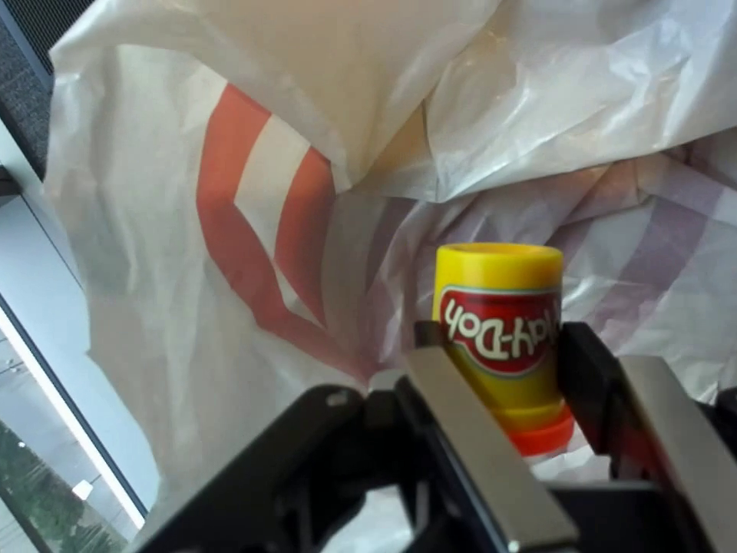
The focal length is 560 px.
1. What depth does the camera see the crumpled white plastic bag at column 382, row 223 at? I need it in centimeters. Format: JSON
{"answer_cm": 24.2}
2. Camera-to-Play-Doh can at column 501, row 356 range? I need it in centimeters. Format: JSON
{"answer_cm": 14.4}
3. At what distance from the camera does point column 235, row 289 appear? I need it in centimeters. Format: JSON
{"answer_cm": 21.5}
4. If I'm looking through this camera, how far away is point column 422, row 501? I need it in centimeters. Format: JSON
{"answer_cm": 10.6}
5. How far is point column 598, row 28 from me, looking through this camera? I need it in centimeters. Format: JSON
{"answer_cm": 18.9}
6. Check which of point column 360, row 187 and point column 290, row 39 is farther from the camera. Format: JSON
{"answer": "point column 360, row 187"}
